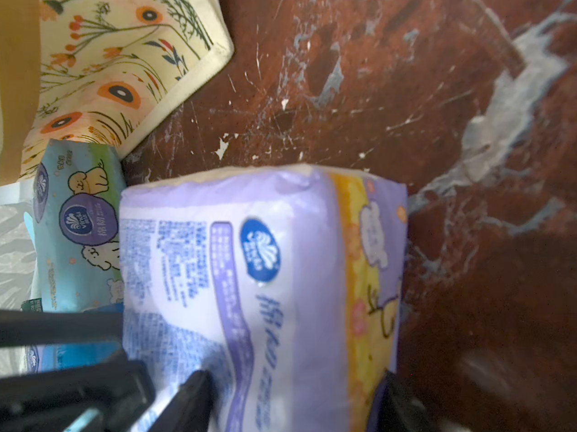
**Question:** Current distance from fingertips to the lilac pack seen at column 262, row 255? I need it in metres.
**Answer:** Looks like 0.050 m.

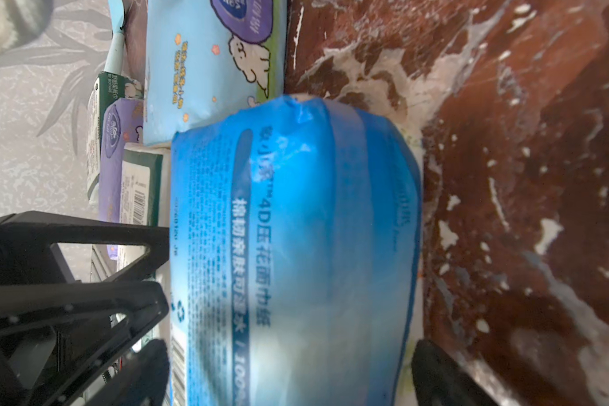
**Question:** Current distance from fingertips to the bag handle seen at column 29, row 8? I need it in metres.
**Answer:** Looks like 0.127 m.

